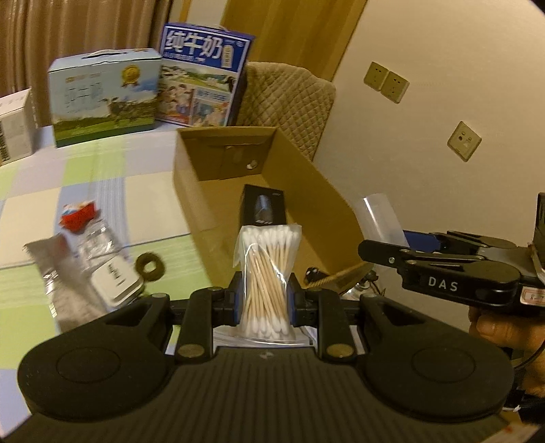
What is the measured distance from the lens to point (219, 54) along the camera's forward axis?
50.4 centimetres

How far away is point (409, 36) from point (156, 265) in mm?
934

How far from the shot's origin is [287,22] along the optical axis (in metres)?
0.615

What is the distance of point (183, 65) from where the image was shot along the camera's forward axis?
523 millimetres

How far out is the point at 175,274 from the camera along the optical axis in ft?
1.192

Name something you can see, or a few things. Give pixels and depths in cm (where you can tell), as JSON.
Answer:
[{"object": "cup", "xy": [378, 218], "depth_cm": 22.7}, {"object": "black carton", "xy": [262, 204], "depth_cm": 45.4}, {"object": "dark ring", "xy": [149, 266]}, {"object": "checkered table", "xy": [102, 177], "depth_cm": 44.0}, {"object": "open cardboard box", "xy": [191, 177], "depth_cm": 34.4}, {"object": "white tin", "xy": [115, 276], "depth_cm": 29.6}]

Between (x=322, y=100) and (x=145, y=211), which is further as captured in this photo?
(x=322, y=100)

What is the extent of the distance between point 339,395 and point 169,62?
2.231ft

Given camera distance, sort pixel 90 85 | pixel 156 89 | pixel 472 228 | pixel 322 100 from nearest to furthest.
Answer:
pixel 90 85, pixel 156 89, pixel 472 228, pixel 322 100

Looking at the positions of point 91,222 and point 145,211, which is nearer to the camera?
point 91,222

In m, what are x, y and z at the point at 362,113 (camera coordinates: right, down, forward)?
(0.346, -0.370, 0.816)

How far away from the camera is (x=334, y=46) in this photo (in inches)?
29.72

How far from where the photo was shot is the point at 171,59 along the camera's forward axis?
0.509m

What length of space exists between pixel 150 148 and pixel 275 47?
0.495 m

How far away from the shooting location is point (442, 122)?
1.914ft

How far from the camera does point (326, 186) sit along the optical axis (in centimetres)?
41.9

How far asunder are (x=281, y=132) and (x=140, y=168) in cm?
30.7

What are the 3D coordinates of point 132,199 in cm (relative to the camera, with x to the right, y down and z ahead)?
(-25.1, -3.2, 43.0)
